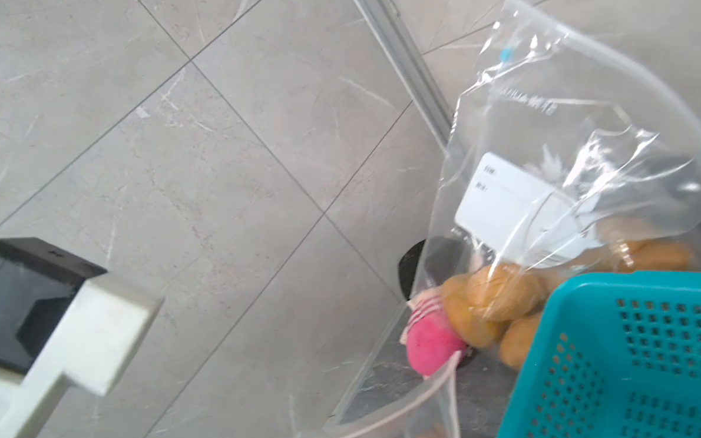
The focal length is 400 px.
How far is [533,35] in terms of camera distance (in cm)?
37.6

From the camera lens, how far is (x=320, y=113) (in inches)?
24.40

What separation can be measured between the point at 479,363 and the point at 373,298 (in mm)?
247

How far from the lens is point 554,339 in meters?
0.303

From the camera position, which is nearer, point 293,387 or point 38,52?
point 38,52

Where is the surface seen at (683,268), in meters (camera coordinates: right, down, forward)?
(0.291, 0.039, 0.307)

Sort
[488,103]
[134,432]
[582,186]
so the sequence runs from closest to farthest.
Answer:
1. [582,186]
2. [488,103]
3. [134,432]

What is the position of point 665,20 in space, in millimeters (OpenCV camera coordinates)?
(348, -204, 408)

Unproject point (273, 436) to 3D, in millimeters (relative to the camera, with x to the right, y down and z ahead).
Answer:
(-111, 302, 584)

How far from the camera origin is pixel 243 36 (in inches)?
22.13

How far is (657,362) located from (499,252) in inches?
6.21

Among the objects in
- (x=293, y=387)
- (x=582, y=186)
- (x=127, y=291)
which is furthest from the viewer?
(x=293, y=387)

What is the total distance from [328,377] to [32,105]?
0.476m

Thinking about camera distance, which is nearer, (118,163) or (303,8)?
(118,163)

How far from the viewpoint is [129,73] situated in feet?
1.636

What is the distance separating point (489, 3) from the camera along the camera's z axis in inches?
21.26

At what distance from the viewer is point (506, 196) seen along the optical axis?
13.97 inches

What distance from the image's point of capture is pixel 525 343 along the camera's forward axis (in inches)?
14.29

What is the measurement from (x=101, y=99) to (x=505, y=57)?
434 mm

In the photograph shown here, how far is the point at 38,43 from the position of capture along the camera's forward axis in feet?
1.512

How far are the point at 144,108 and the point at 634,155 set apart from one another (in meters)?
0.516

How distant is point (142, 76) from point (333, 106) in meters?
0.244

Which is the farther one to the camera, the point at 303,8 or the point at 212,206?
the point at 303,8
